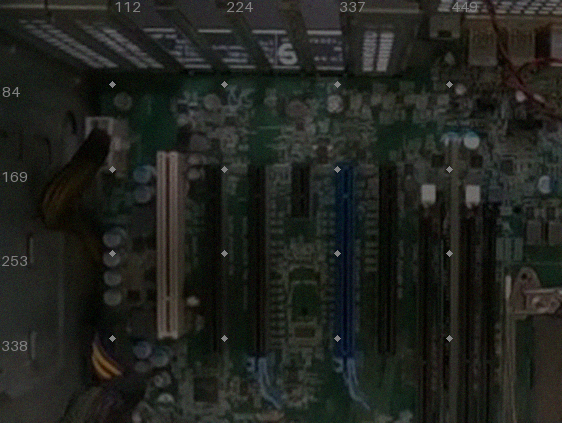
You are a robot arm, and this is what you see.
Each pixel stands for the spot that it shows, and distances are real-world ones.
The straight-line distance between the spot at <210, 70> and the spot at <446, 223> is 0.133 metres.
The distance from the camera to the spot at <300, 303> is 0.359 metres.
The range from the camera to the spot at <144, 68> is 0.360 metres.
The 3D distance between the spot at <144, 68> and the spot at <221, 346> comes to 0.134 metres.
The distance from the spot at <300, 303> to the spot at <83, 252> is 0.105 metres.
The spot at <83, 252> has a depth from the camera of 0.367 metres.
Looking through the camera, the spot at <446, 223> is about 0.349 metres away.
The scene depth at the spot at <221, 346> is 0.357 metres.
